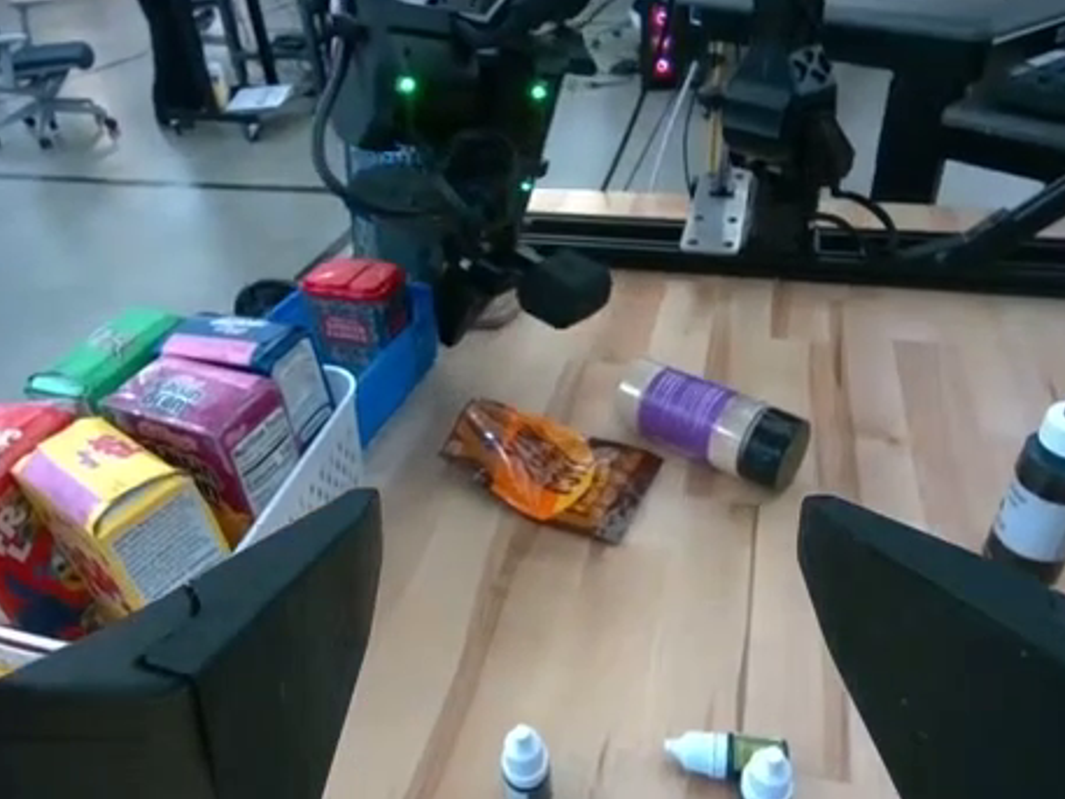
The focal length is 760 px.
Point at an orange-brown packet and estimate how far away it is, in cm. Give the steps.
Position in the image: (567, 478)
Endpoints: (448, 439), (636, 500)
Span in the image = √((636 - 448)² + (500 - 439)²) = 198 px
Actual span ≈ 11.7 cm
Depth = focal length · actual span / span in the image = 760 · 11.7 / 198 = 44.9 cm
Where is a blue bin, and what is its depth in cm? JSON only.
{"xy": [401, 364], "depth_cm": 52.2}
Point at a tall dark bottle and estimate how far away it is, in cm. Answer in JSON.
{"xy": [1063, 467], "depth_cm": 32.8}
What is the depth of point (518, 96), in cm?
41.9
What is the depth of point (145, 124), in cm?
421.1
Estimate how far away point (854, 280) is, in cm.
62.4
